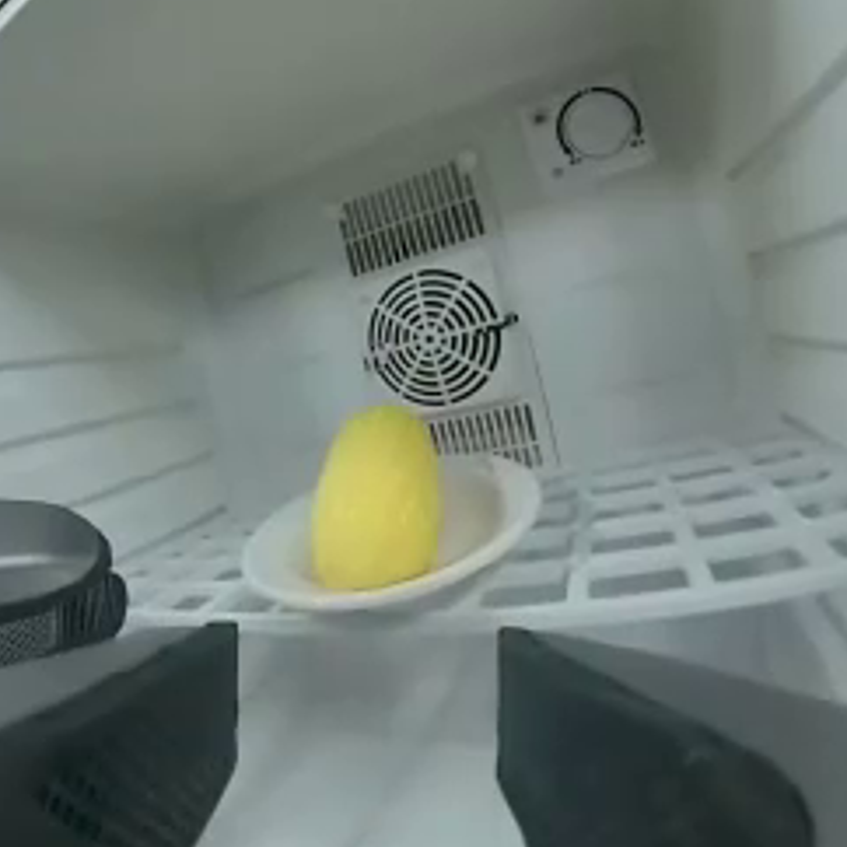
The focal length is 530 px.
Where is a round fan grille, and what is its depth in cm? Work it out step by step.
Location: (432, 330)
Edges: (369, 337), (502, 337)
Size in the image = 502 − 369 = 133 px
Actual size ≈ 8.0 cm
Depth = focal length × actual size / size in the image = 530 × 8.0 / 133 = 31.9 cm
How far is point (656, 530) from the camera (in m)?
0.164
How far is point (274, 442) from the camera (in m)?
0.362
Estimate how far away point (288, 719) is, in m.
0.336
